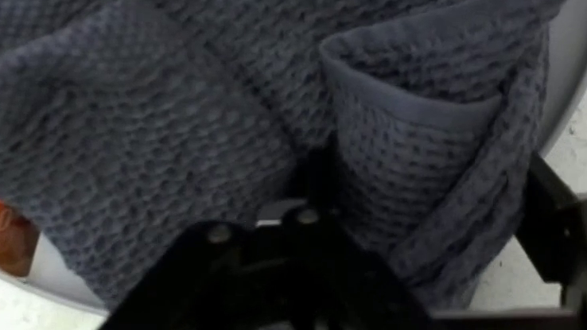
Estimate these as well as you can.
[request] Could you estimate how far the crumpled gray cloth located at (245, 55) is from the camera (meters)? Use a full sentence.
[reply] The distance from the camera to the crumpled gray cloth located at (245, 55) is 0.149 meters.
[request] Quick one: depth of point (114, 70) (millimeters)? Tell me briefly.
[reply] Point (114, 70) is at a depth of 134 millimeters.
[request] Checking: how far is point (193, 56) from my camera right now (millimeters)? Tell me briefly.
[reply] Point (193, 56) lies at roughly 143 millimeters from the camera.
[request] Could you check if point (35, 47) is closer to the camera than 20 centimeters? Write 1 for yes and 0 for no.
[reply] 1
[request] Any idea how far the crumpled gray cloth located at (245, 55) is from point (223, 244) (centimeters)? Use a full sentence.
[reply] A straight line from the crumpled gray cloth located at (245, 55) to point (223, 244) would be 5.6 centimeters long.
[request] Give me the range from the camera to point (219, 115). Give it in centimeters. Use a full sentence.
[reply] From the viewpoint of this photo, point (219, 115) is 14.6 centimeters away.
